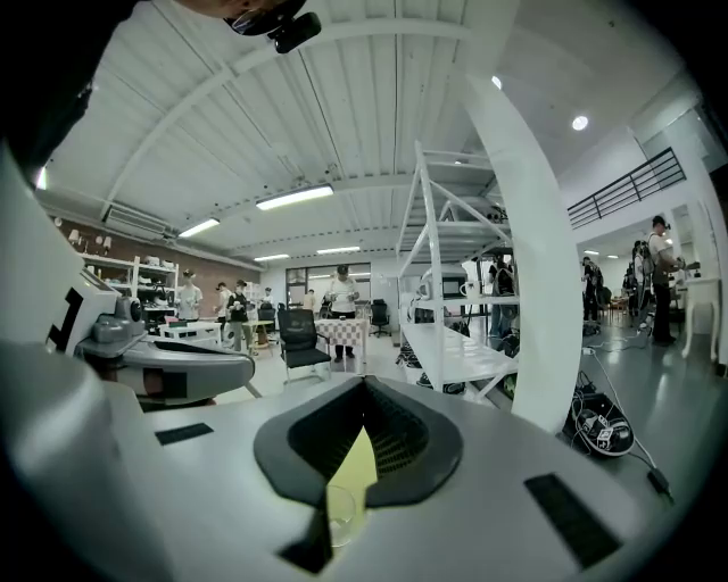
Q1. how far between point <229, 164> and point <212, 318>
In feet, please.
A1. 13.0 ft

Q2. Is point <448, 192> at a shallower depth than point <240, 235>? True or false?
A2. true

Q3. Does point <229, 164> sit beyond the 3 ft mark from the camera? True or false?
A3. true

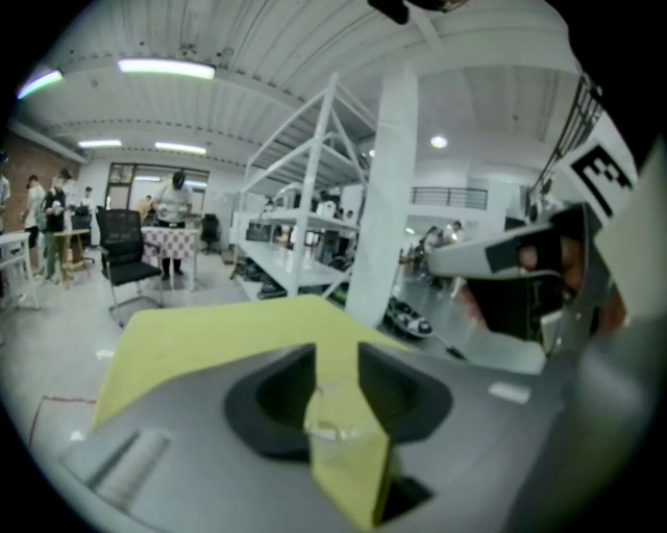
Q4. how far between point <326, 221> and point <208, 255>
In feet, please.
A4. 13.4 ft

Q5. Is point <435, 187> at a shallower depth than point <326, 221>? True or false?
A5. false

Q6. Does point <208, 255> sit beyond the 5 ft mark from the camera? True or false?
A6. true

